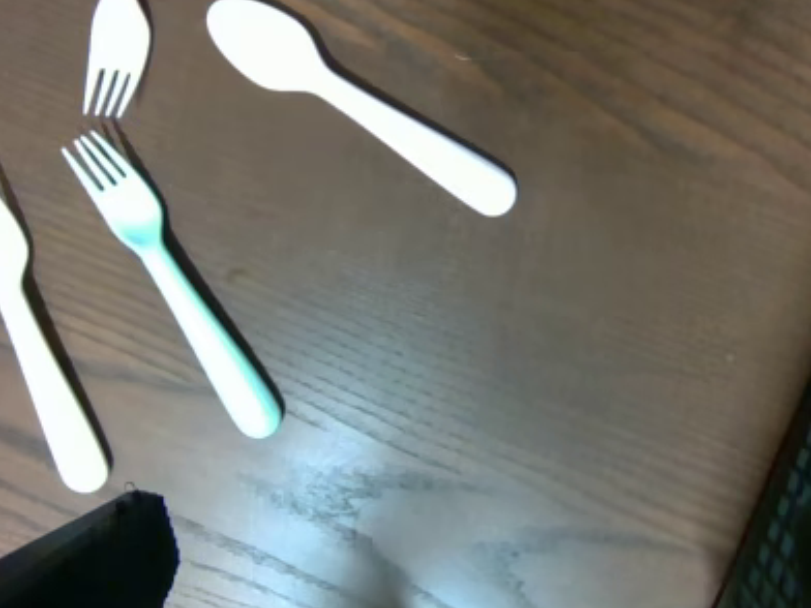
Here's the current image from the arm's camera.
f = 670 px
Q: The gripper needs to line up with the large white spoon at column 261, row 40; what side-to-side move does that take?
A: left 3.9 in
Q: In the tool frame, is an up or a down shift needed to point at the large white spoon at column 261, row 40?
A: up
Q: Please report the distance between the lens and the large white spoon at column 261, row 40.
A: approx. 12.1 in
